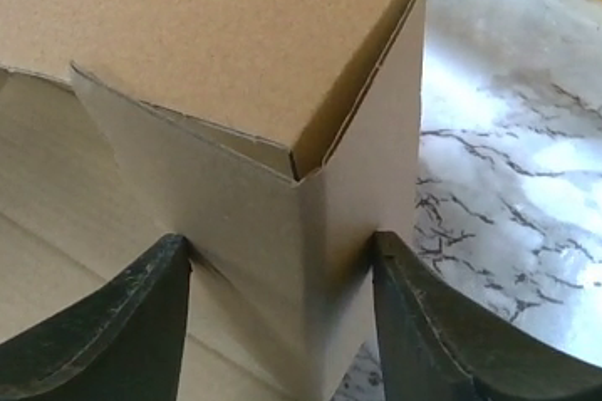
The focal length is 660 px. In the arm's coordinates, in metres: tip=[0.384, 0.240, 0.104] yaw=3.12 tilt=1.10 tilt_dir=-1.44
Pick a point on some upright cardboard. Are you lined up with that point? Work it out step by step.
Upright cardboard: pixel (302, 207)
Going straight down, the gripper lands at: (279, 246)
Error right in the image: about 0.017 m
Error up in the image: about 0.003 m
Image right, in the arm's axes = (cos(yaw), sin(yaw)) = (cos(3.12), sin(3.12)) = (-1.000, 0.022)
Image up, in the arm's axes = (-sin(yaw), cos(yaw)) = (-0.022, -1.000)
Move = error right * image right + error up * image up = 0.017 * (-1.000, 0.022) + 0.003 * (-0.022, -1.000) = (-0.017, -0.003) m
New position = tip + move = (0.384, 0.240) + (-0.017, -0.003) = (0.367, 0.237) m
Distance to move = sqrt((-0.017)^2 + (-0.003)^2) = 0.017 m
Lined up (within 0.02 m)? 0.017 < 0.02, so yes
